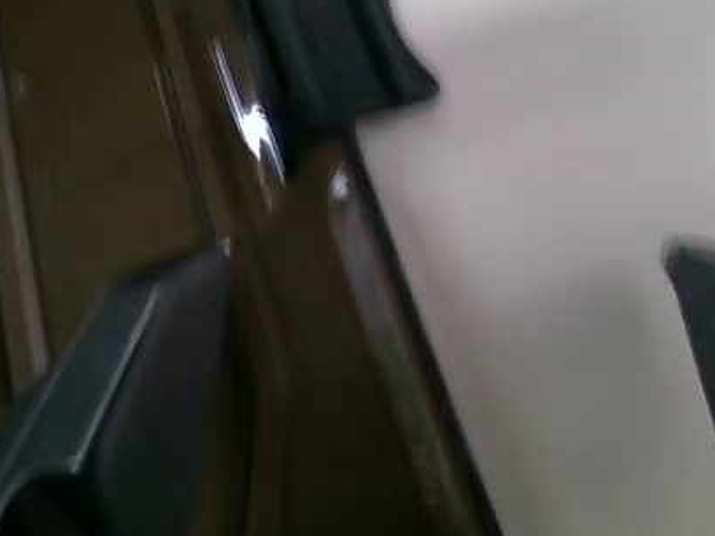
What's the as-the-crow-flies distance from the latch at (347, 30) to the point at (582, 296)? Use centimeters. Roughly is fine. I get 6cm.
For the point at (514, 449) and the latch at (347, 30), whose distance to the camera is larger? That would be the latch at (347, 30).
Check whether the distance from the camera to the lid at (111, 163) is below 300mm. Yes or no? yes
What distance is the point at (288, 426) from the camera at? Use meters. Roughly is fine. It's about 0.10m away.
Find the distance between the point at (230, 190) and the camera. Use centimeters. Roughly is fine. Estimated at 11cm.
